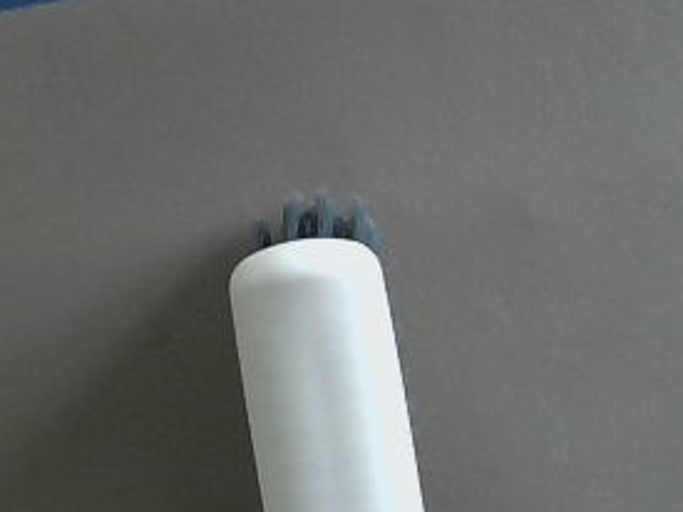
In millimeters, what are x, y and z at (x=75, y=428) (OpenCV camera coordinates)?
(-82, 53, 353)

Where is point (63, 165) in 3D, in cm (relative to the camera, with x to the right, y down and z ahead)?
(-8.4, -2.7, 34.0)

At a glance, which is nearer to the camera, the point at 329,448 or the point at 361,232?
the point at 329,448

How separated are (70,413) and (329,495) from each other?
10.3 cm

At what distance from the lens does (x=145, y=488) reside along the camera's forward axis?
0.355m

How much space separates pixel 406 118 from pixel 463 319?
61 millimetres

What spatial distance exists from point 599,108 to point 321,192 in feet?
0.273

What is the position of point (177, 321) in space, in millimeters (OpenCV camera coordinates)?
(-49, 20, 346)

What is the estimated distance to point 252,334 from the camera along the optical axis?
28.7 centimetres

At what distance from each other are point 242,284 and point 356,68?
8.2 centimetres

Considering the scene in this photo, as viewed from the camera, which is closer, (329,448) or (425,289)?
(329,448)

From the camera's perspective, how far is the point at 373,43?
1.085 feet

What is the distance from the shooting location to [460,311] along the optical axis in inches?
13.44

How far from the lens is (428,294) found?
0.341 m

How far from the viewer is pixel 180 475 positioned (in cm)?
35.4

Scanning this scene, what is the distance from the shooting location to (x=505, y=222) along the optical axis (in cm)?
33.7

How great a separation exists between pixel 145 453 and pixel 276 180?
93 mm

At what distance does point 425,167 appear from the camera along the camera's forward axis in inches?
13.21

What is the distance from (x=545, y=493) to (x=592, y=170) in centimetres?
9.6

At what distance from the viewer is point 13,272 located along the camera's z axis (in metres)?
0.346
